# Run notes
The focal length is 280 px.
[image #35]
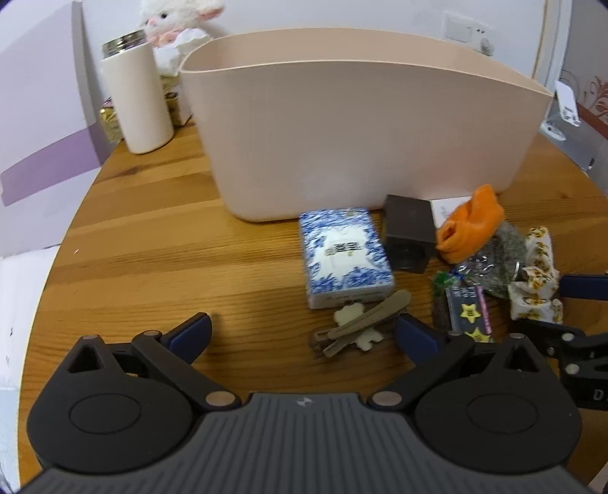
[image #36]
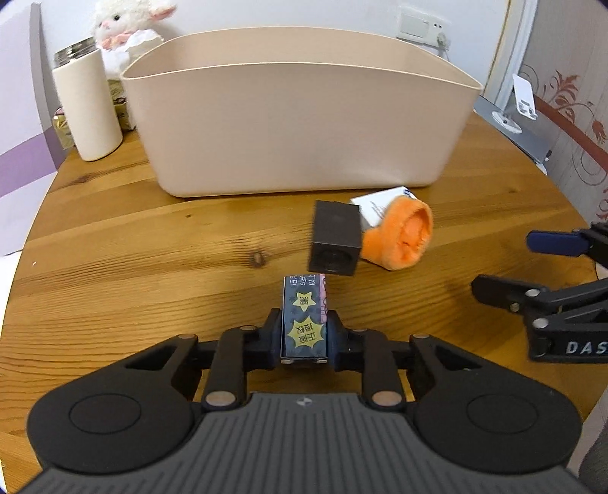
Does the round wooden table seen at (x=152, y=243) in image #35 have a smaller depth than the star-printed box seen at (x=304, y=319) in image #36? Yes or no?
No

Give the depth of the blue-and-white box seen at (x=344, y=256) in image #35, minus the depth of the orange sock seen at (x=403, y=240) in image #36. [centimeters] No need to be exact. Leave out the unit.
-3

